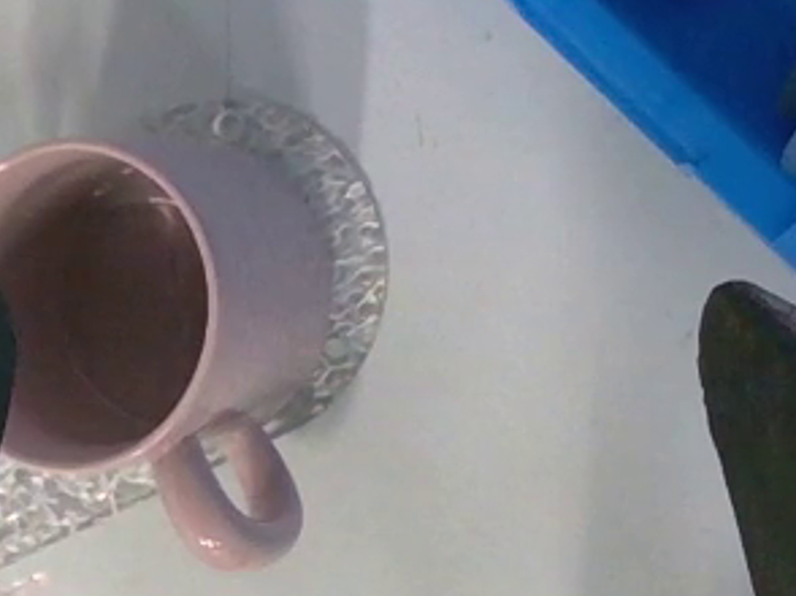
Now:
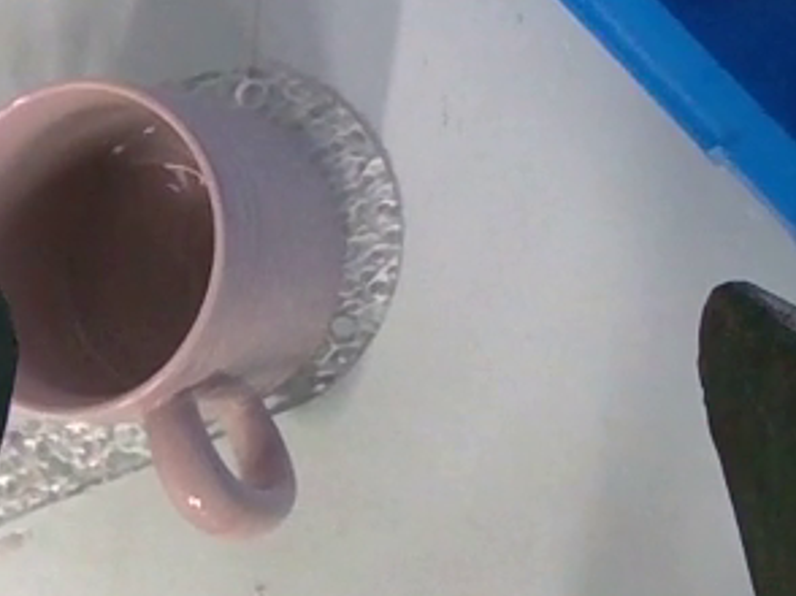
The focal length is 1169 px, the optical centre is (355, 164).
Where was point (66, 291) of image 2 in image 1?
[61, 334]
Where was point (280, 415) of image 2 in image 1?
[280, 438]
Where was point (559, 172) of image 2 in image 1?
[535, 185]
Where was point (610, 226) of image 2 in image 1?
[588, 235]
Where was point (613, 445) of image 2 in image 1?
[604, 447]
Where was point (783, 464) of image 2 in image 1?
on the gripper
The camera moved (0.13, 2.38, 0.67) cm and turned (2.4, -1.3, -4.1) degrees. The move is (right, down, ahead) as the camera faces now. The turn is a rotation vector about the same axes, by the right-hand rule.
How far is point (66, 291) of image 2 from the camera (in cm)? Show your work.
In image 1: (61, 334)
Lens distortion: small
Corrected for the turn = (61, 334) rotated by (-2.4, 1.3, 4.1) degrees = (74, 363)
Shift in y = 363 - 291 = 72 px
Pixels from centre = 363 - 164 = 199 px
Depth = (focal length * move down - pixels from centre * move ahead) / shift = (1169 * 2.38 - 199 * 0.67) / 72 = (2782.22 - 133.33) / 72 = 2648.89 / 72 = 36.8 cm
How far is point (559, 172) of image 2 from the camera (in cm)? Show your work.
In image 1: (535, 185)
Lens distortion: small
Corrected for the turn = (535, 185) rotated by (-2.4, 1.3, 4.1) degrees = (559, 248)
Shift in y = 248 - 172 = 76 px
Pixels from centre = 248 - 164 = 84 px
Depth = (focal length * move down - pixels from centre * move ahead) / shift = (1169 * 2.38 - 84 * 0.67) / 76 = (2782.22 - 56.28) / 76 = 2725.94 / 76 = 35.9 cm
